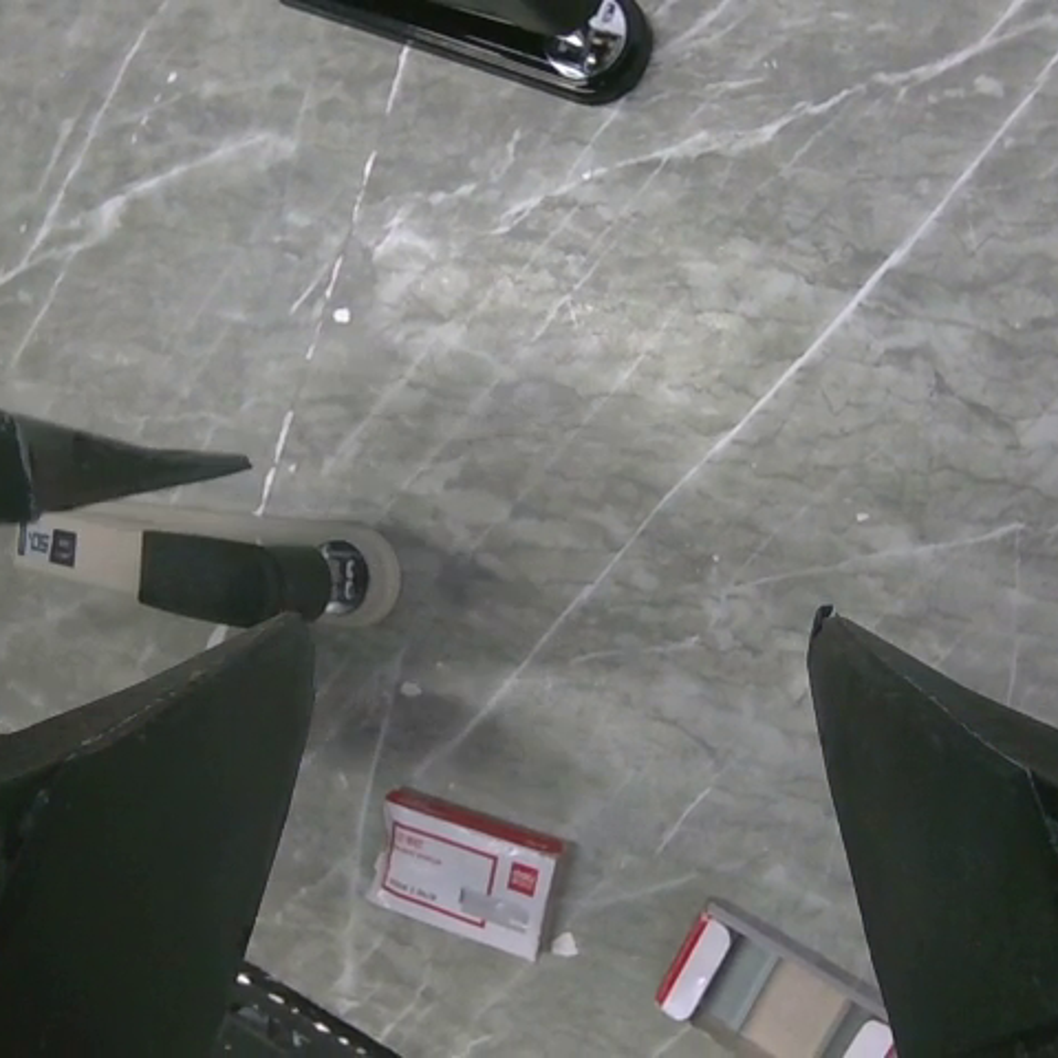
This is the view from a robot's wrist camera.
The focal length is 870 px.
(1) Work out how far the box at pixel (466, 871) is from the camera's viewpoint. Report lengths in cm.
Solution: 30.4 cm
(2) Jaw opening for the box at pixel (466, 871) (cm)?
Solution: 4.2 cm
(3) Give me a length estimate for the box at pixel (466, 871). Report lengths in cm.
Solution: 6.3 cm
